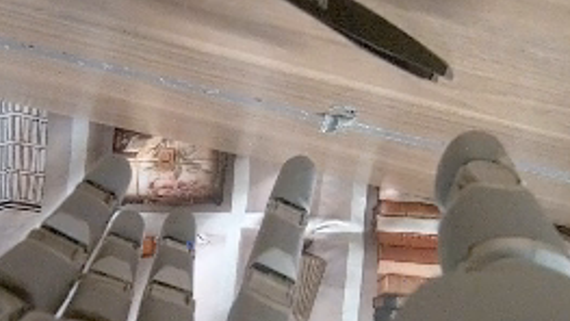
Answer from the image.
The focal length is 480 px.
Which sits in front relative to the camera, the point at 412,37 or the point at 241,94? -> The point at 412,37.
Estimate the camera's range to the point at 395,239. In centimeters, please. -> Roughly 59.4 centimeters.
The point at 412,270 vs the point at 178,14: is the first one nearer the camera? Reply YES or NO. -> NO.
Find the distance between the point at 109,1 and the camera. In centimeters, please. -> Roughly 19.6 centimeters.
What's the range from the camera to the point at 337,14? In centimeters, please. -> Roughly 15.8 centimeters.
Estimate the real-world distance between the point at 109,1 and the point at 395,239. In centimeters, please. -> Roughly 47.0 centimeters.
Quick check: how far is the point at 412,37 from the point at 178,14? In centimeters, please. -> Roughly 8.9 centimeters.
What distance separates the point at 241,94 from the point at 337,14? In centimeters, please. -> Roughly 14.8 centimeters.
